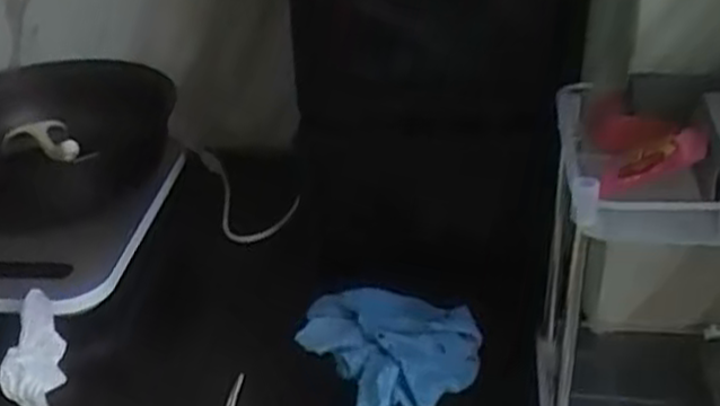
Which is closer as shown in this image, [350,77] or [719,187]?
[719,187]

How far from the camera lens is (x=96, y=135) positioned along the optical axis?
956 mm

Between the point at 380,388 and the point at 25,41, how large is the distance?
0.77 meters

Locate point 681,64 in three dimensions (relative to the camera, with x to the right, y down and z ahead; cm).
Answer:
(23.6, -10.2, 66.4)

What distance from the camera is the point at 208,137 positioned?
3.731ft

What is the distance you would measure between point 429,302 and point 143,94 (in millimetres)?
432

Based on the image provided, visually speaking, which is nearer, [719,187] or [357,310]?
[719,187]

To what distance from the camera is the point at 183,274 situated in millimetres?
968

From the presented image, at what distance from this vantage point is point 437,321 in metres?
0.79

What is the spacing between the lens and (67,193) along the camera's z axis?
94.0 cm

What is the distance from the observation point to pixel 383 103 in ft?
2.89

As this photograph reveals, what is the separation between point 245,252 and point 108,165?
0.598 ft

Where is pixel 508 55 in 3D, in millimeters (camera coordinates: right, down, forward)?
(131, -131, 783)

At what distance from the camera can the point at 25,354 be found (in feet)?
2.52

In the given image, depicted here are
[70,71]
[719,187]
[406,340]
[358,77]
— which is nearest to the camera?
[719,187]

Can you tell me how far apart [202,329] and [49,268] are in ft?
0.59

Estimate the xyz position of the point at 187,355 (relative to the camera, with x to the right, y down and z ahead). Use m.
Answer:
(-0.190, 0.169, 0.929)

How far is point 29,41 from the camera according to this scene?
1.18 m

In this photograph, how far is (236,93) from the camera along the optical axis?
105.0cm

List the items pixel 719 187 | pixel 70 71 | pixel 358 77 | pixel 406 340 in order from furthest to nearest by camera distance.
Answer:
pixel 70 71, pixel 358 77, pixel 406 340, pixel 719 187

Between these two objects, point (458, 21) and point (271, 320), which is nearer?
point (458, 21)

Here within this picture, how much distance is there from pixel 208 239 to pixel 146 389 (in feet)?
0.61

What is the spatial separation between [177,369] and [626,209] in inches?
21.97
